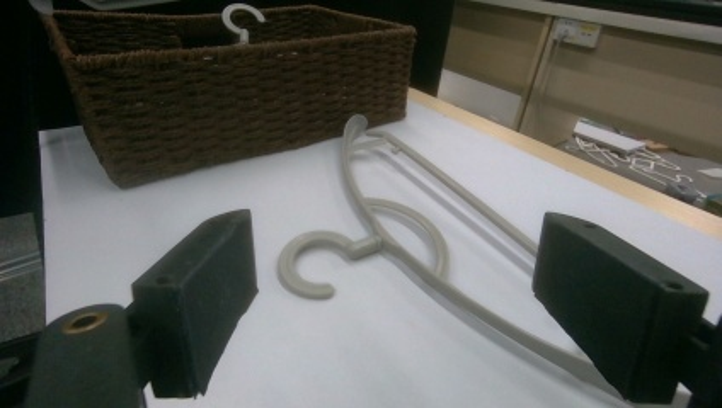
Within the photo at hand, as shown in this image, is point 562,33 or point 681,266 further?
point 562,33

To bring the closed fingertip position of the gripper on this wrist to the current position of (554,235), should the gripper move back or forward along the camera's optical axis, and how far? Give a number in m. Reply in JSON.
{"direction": "back", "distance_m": 0.024}

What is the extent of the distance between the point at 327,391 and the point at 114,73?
0.307 metres

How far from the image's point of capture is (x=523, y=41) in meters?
1.665

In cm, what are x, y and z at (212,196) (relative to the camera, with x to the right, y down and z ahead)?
(-14.4, -0.7, 35.9)

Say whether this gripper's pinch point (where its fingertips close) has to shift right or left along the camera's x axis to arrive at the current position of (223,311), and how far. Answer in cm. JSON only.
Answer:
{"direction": "left", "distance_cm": 3.8}

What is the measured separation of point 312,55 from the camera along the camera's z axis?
40.8 centimetres

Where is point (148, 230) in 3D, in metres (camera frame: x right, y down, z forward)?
(-0.180, 0.023, 0.313)

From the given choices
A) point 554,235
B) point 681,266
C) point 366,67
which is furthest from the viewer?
point 366,67

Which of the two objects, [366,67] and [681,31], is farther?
[681,31]

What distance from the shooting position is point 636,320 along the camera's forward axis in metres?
0.066

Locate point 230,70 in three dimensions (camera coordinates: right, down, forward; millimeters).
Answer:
(-128, -132, 365)

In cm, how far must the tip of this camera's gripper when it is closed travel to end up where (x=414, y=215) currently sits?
22.9

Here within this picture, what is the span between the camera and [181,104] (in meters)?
0.353

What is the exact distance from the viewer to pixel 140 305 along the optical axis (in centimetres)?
6.4

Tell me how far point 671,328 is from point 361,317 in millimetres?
204

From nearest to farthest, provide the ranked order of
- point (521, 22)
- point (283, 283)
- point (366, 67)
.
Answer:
1. point (283, 283)
2. point (366, 67)
3. point (521, 22)

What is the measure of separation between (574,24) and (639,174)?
0.949m

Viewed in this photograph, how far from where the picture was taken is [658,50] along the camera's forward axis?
1322 mm

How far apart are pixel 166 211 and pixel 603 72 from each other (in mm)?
1716

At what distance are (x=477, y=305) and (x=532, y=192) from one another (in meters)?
0.192

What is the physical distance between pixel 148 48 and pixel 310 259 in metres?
0.455

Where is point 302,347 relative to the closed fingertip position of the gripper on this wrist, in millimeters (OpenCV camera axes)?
(-45, 83, 118)

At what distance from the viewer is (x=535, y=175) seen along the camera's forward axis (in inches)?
16.72

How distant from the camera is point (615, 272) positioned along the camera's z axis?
0.235ft

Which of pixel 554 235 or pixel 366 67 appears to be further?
pixel 366 67

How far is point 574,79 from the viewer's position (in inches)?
62.14
